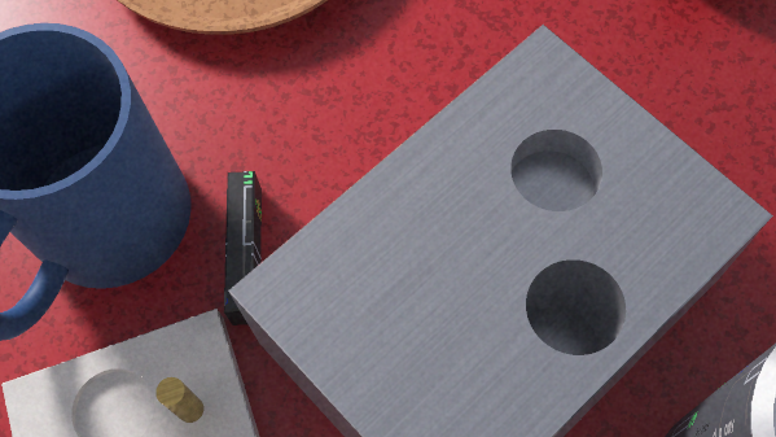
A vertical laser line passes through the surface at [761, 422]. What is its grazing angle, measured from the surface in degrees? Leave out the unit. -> 45
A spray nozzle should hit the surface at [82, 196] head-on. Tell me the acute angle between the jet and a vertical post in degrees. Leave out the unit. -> 90
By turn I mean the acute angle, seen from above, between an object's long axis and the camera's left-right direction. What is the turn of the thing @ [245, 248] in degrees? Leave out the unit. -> 88
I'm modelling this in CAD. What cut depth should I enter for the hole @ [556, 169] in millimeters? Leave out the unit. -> 16
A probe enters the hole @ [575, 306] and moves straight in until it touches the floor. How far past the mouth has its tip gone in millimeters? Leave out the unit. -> 50
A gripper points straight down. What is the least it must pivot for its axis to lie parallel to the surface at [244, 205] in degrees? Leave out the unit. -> 90
